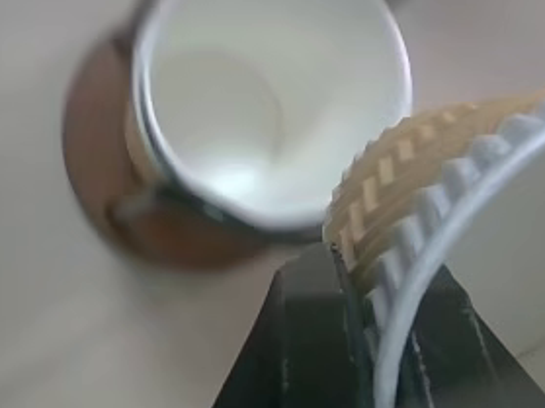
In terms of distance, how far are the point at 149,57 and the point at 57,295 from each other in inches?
4.52

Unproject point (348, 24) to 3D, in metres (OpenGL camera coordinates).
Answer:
(0.022, 0.051, -0.222)

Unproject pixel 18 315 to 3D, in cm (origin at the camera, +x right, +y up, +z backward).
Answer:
(-9.0, -3.9, -27.5)

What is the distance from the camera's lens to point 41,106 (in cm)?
28.1

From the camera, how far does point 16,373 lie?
0.898ft

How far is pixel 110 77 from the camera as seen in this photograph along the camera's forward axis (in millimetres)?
281

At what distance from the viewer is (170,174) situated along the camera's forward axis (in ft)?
0.62

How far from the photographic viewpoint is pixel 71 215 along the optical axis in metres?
0.28

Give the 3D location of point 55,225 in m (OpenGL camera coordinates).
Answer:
(-0.078, -0.008, -0.280)

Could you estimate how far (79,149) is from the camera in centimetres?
27.6

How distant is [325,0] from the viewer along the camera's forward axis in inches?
8.62

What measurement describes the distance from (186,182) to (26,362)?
0.420 ft

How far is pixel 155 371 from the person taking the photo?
0.29m

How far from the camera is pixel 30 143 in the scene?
279 millimetres
